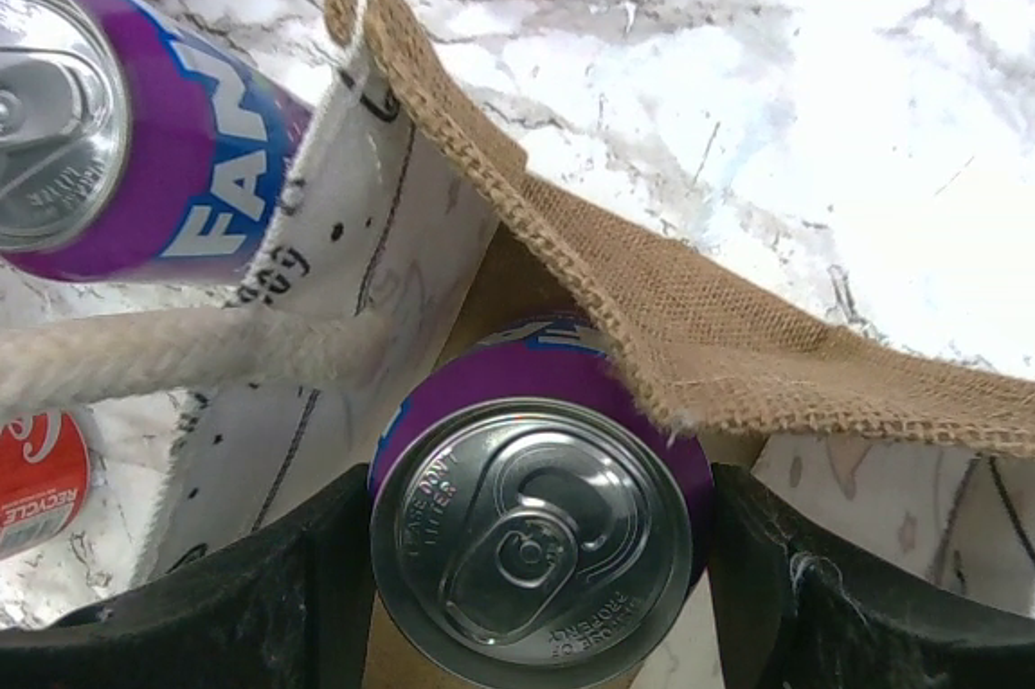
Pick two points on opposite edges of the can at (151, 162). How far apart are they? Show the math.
Actual size ≈ 5.7 cm
Edge pixels: (149, 279), (155, 13)
Size in the image = √((155 − 149)² + (279 − 13)²) = 266 px
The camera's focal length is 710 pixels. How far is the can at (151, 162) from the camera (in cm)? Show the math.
Depth = focal length × actual size / size in the image = 710 × 5.7 / 266 = 15.2 cm
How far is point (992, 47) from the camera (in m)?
0.23
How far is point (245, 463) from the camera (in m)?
0.12
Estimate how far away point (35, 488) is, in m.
0.23
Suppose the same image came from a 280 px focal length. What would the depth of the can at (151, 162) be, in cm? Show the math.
Depth = focal length × actual size / size in the image = 280 × 5.7 / 266 = 6.0 cm
